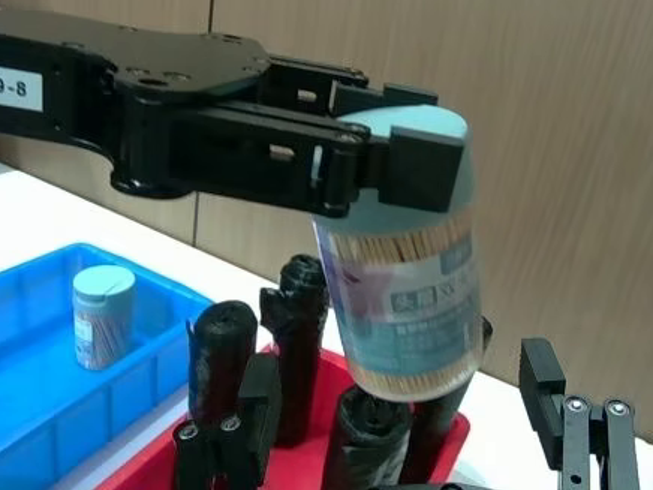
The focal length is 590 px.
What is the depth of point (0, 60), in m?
0.14
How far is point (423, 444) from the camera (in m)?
0.43
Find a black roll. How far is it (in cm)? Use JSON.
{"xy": [370, 426], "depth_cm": 30.8}
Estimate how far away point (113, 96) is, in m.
0.14
